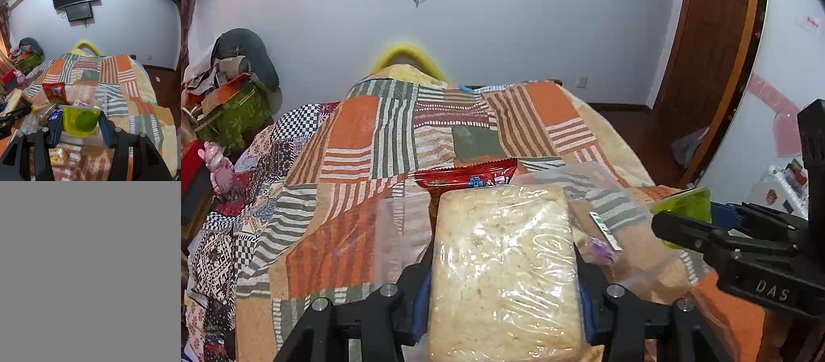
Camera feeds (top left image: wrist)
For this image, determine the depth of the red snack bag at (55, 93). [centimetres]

25.3 centimetres

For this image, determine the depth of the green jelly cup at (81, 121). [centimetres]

10.7 centimetres

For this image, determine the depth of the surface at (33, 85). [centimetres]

55.7 centimetres

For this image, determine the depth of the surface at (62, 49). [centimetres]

144.9 centimetres

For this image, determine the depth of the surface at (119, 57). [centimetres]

59.5 centimetres

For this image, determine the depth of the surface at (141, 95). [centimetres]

37.1 centimetres

